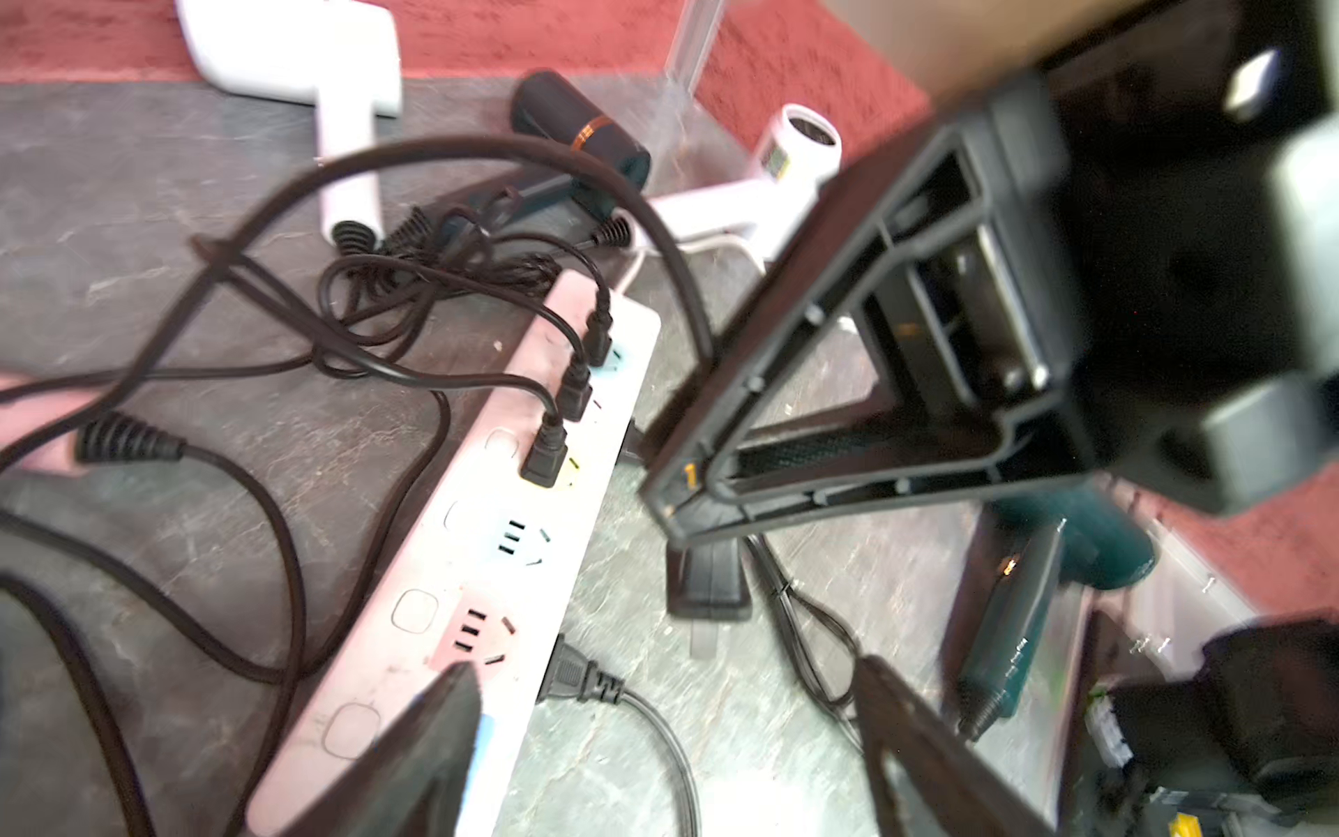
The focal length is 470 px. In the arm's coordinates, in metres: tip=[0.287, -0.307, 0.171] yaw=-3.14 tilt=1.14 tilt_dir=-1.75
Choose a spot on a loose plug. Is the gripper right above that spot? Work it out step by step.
Loose plug: pixel (573, 678)
Where the gripper would land: (537, 741)
Gap right in the picture ≈ 0.010 m
Gap up in the picture ≈ 0.021 m
Picture right, in the arm's axes = (cos(yaw), sin(yaw)) = (cos(-3.14), sin(-3.14)) = (-1.000, -0.002)
Picture up, in the arm's axes = (-sin(yaw), cos(yaw)) = (0.002, -1.000)
Move = gap right · picture right + gap up · picture up = 0.010 · (-1.000, -0.002) + 0.021 · (0.002, -1.000) = (-0.010, -0.021) m
New position = tip + move = (0.287, -0.307) + (-0.010, -0.021) = (0.277, -0.328) m
Length of the move = √((-0.010)² + (-0.021)²) = 0.023 m
Lined up (within 0.02 m)? 0.023 ≥ 0.02, so no
